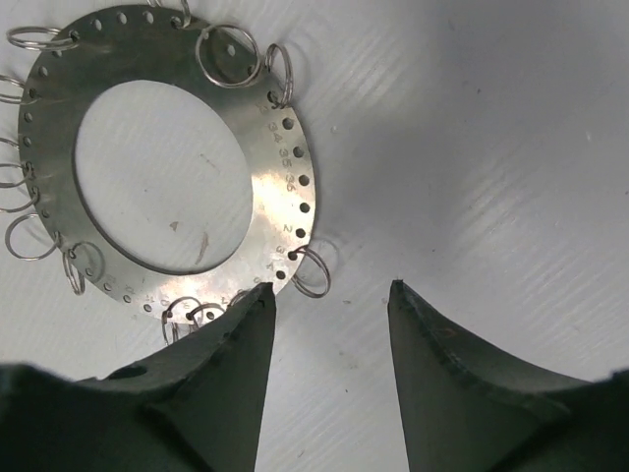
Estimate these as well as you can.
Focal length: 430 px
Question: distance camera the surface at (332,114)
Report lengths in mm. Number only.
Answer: 162

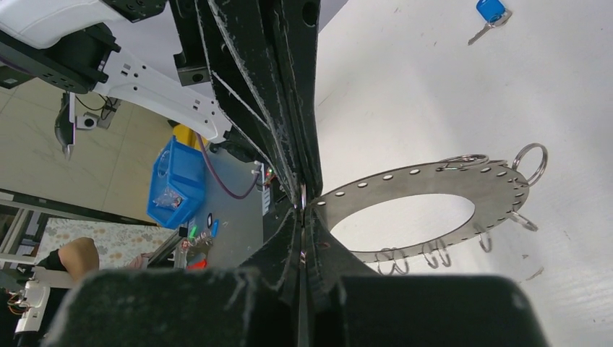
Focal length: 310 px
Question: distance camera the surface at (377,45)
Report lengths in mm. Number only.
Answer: 535

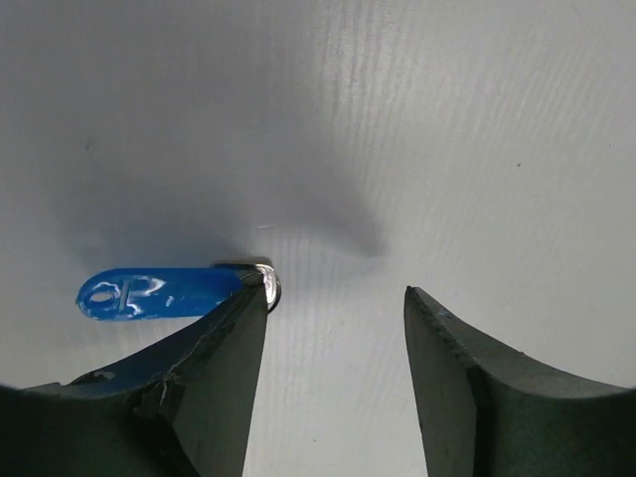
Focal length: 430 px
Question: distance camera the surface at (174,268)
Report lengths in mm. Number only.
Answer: 144

